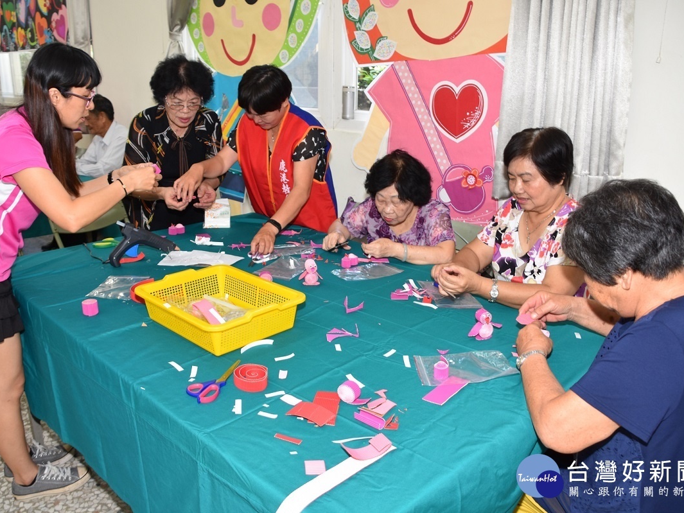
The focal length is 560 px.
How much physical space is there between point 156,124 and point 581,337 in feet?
7.45

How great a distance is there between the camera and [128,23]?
5.76 metres

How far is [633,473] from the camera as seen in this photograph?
120 centimetres

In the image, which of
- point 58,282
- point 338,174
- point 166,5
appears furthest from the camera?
point 166,5

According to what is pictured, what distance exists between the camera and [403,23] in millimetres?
3457

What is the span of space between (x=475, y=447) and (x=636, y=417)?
0.30 metres

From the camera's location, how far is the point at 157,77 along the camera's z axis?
2801 mm

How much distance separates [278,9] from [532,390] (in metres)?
3.79

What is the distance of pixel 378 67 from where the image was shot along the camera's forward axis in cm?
371

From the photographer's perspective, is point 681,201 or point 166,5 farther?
point 166,5

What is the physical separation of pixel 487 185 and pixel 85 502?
257cm

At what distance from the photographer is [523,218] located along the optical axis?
2230 millimetres

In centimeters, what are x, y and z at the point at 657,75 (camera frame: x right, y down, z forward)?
(145, -83, 261)

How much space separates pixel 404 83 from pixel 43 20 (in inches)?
227

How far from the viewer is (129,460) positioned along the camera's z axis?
147 cm

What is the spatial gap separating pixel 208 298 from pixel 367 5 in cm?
260

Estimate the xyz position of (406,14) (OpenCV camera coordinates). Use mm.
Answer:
(393, -1485, 3426)

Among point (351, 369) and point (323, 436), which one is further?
point (351, 369)

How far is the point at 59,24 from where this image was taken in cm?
677

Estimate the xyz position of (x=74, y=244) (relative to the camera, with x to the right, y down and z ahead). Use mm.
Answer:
(-2215, -101, 4536)

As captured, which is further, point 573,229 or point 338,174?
point 338,174

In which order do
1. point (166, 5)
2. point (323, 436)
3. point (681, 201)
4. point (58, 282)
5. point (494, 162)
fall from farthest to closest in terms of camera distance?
point (166, 5) > point (494, 162) > point (681, 201) > point (58, 282) > point (323, 436)

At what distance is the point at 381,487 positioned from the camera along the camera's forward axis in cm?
102
